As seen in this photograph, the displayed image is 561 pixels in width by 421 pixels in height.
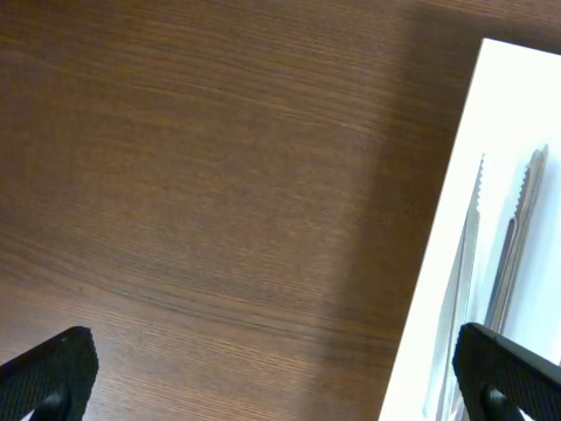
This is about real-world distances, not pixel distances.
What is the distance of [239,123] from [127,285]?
15.3 cm

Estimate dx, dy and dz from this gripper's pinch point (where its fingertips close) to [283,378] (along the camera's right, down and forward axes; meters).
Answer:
(0.004, 0.095, 0.196)

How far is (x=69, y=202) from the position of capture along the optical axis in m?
0.30

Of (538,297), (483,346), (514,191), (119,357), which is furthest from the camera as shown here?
(119,357)

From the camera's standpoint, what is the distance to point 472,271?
11.02 inches

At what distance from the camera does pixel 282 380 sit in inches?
11.45

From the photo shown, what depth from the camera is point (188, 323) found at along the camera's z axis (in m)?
0.29

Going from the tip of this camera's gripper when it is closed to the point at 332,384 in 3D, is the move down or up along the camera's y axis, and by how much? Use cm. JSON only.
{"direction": "down", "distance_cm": 9.9}

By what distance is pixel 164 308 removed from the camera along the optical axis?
29.5 cm

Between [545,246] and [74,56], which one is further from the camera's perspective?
[74,56]

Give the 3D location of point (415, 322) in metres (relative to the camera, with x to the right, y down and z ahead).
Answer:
(0.083, 0.069, 0.233)

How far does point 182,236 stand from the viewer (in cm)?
29.3

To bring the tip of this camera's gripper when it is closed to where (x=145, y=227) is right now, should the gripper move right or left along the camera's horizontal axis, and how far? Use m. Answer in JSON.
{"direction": "left", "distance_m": 0.104}

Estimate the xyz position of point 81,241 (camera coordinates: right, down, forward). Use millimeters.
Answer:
(-157, 24, 298)

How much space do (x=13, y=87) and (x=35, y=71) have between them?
0.02m

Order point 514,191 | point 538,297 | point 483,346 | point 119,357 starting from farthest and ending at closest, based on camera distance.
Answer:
point 119,357 > point 514,191 > point 538,297 > point 483,346

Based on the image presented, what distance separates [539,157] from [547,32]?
0.301 feet

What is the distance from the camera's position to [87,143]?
0.30 metres

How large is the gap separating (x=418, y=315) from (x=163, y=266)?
0.19 metres

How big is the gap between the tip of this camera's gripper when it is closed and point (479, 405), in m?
0.05

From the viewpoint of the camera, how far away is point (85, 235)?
29.7 centimetres

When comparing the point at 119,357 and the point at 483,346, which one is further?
the point at 119,357

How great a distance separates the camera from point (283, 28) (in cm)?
28.4

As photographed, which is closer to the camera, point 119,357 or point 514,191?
point 514,191

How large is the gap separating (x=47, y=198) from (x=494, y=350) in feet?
1.05

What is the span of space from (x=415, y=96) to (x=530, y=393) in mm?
248

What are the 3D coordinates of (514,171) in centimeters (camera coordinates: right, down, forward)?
(17.1, -2.9, 27.6)
